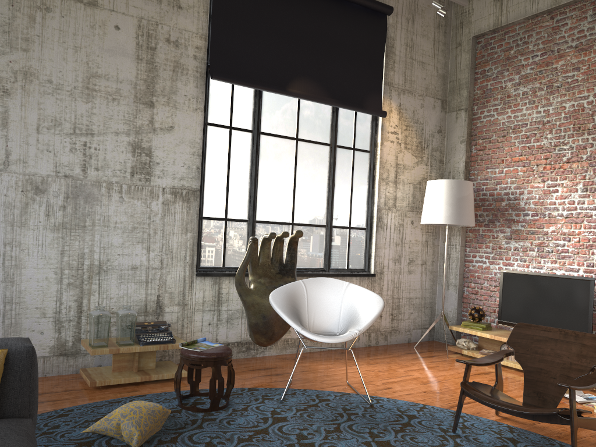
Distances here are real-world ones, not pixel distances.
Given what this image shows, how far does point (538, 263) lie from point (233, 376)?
4153 millimetres

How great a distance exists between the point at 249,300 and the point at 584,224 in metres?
3.92

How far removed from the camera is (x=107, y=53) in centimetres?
498

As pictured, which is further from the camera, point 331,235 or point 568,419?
point 331,235

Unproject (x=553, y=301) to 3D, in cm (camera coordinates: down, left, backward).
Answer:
(70, -291, -587)

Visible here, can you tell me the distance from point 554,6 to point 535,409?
5098 mm

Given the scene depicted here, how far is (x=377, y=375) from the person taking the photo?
5461 millimetres

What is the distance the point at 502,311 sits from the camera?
6.36m

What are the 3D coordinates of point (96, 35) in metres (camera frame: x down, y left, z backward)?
(-1.96, 1.92, -4.92)

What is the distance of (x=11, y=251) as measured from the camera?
4604mm

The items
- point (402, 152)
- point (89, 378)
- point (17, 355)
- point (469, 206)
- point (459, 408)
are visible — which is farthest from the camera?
point (402, 152)

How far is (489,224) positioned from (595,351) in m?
3.32

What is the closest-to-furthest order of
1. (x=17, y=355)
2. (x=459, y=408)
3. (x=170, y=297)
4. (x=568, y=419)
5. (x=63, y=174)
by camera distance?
(x=17, y=355) < (x=568, y=419) < (x=459, y=408) < (x=63, y=174) < (x=170, y=297)

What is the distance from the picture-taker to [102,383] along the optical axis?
4470 mm

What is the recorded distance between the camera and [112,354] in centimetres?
510

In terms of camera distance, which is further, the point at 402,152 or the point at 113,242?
the point at 402,152

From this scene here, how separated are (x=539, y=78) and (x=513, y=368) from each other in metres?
3.58

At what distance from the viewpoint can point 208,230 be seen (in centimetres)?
572

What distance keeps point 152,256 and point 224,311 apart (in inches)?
40.4

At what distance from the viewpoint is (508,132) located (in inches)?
267

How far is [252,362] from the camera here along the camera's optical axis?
226 inches

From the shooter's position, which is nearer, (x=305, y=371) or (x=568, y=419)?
(x=568, y=419)

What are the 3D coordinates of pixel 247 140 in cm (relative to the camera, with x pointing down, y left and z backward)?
(-115, 58, -594)
